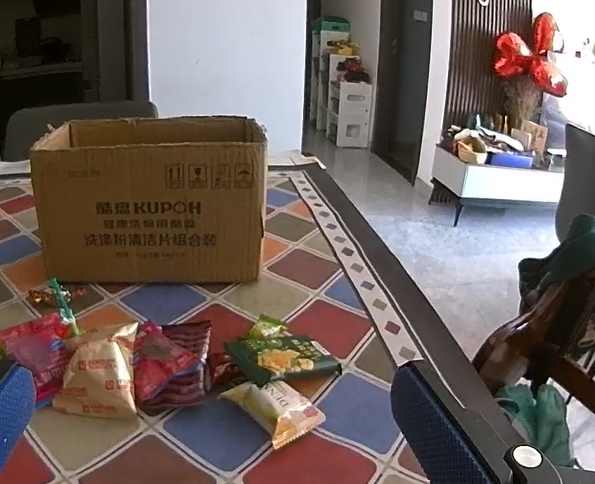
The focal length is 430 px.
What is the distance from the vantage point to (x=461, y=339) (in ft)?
5.238

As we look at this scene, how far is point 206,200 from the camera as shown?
39.8 cm

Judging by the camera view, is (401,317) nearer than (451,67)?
Yes

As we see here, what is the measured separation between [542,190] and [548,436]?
2.495 m

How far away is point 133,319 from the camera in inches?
15.02

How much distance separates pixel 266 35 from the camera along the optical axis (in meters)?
1.494

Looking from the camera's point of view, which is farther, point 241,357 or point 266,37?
point 266,37

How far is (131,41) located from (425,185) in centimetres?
215.8

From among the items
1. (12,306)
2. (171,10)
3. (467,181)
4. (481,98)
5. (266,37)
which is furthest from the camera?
(481,98)

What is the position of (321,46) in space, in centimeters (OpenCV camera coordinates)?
(30.0, -191.3, 400.0)

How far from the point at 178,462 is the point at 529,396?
0.475m

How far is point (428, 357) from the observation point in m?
0.374

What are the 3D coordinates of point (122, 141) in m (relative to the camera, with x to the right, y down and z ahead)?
(-0.210, -0.125, 0.489)

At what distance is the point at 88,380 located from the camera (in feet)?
0.881

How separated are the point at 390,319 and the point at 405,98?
11.079 ft

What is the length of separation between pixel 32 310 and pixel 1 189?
0.427m

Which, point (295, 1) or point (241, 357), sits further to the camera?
point (295, 1)

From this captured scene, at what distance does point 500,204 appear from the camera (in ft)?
8.099

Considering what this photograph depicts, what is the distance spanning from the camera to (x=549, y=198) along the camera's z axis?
2.549 meters

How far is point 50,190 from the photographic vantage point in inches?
14.24

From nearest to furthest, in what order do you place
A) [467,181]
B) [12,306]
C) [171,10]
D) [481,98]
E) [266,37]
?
[12,306] < [171,10] < [266,37] < [467,181] < [481,98]

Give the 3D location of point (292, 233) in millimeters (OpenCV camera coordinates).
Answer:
(-7, -11, 575)

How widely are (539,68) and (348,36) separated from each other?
2.235 m
